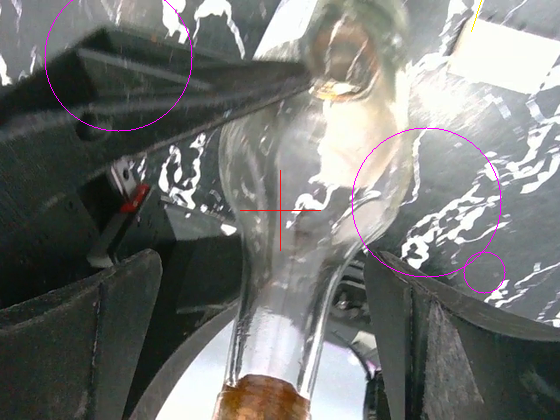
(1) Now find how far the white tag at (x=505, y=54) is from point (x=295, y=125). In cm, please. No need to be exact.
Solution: Looks like 20 centimeters.
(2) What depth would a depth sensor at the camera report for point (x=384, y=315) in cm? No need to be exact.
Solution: I'd estimate 12 centimeters.
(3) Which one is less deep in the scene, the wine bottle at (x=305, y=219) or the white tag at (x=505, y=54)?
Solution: The closer one is the wine bottle.
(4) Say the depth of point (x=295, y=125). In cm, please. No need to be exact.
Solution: Roughly 13 centimeters.
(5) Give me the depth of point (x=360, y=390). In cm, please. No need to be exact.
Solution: That's 51 centimeters.
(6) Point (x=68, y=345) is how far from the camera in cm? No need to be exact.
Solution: Approximately 8 centimeters.
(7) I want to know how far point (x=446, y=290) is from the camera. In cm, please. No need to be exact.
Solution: Roughly 10 centimeters.
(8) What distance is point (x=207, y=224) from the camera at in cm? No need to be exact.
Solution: Approximately 40 centimeters.
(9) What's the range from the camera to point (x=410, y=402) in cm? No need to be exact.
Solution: The depth is 10 centimeters.
